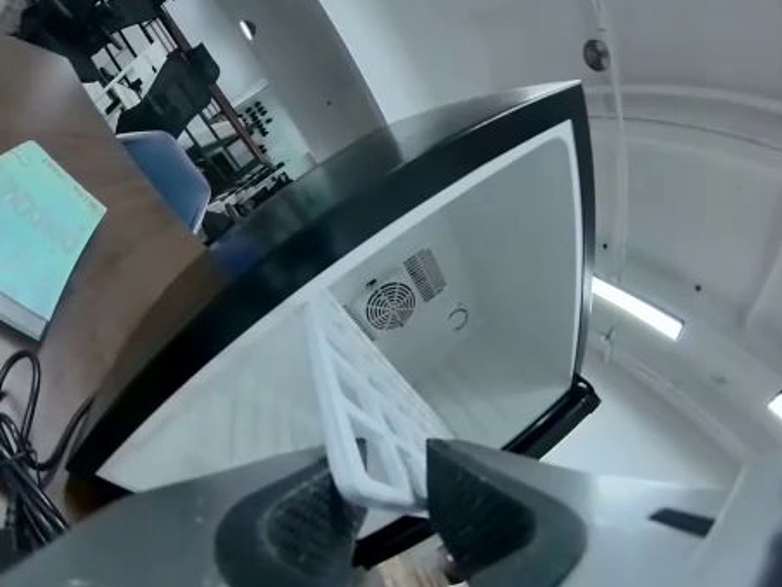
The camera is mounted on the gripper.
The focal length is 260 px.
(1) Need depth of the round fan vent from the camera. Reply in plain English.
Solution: It's about 38.9cm away.
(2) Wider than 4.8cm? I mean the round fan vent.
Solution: yes
